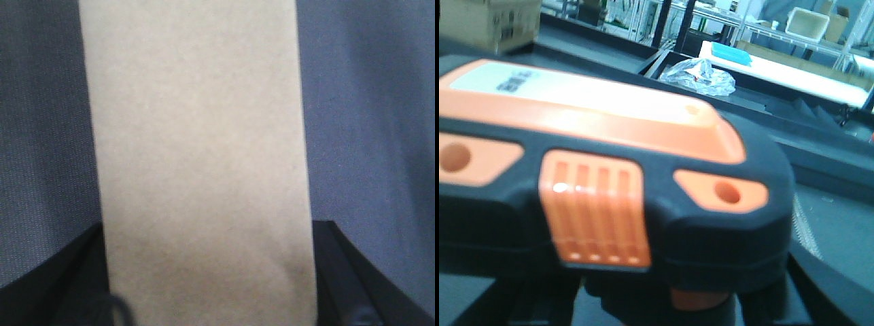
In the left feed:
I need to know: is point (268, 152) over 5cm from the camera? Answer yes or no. Yes.
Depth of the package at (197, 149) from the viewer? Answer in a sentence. The range from the camera to the package at (197, 149) is 8.1cm.
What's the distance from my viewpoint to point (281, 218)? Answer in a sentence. The photo places point (281, 218) at a depth of 8.2cm.
